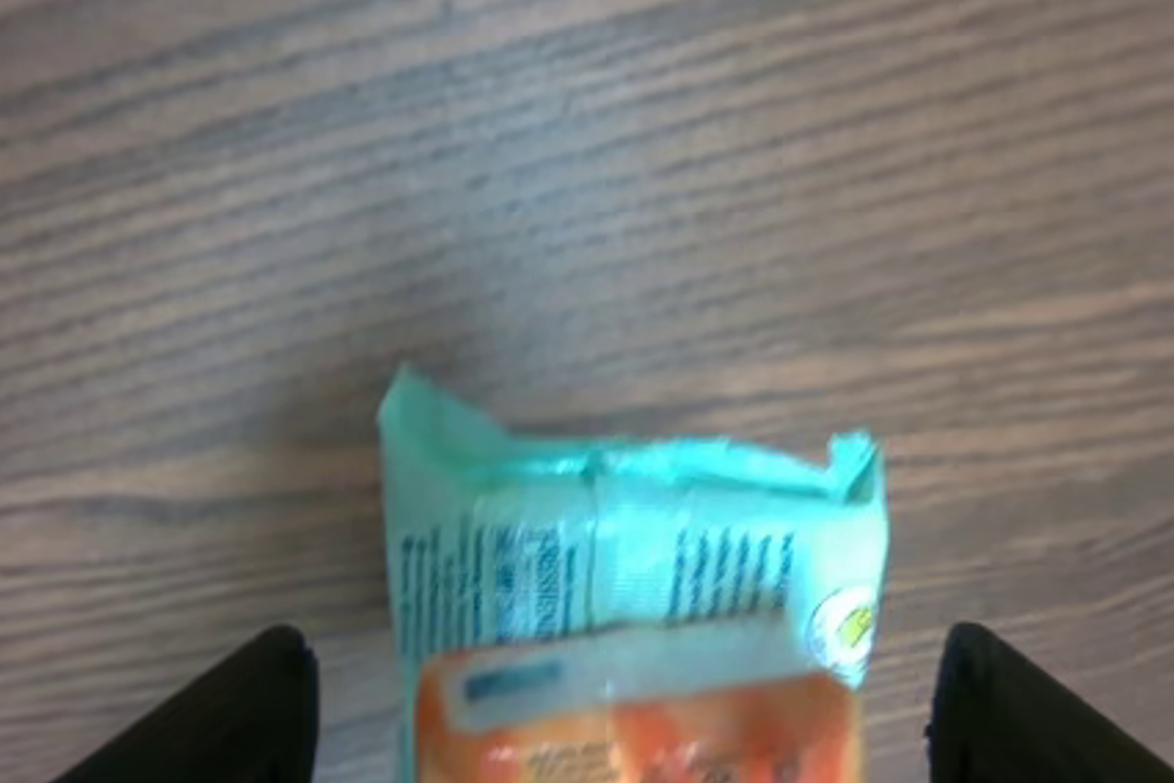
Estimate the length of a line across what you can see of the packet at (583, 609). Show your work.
Real size ≈ 6.9 cm
Endpoints: (392, 609), (877, 609)
Size in the image = 877 − 392 = 485 px
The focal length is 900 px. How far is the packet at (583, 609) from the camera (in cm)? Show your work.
Depth = focal length × real size / size in the image = 900 × 6.9 / 485 = 12.8 cm
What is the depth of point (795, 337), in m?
0.246
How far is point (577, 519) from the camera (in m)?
0.123
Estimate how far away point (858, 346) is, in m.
0.250
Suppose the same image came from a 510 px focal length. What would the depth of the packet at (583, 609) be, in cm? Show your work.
Depth = focal length × real size / size in the image = 510 × 6.9 / 485 = 7.3 cm
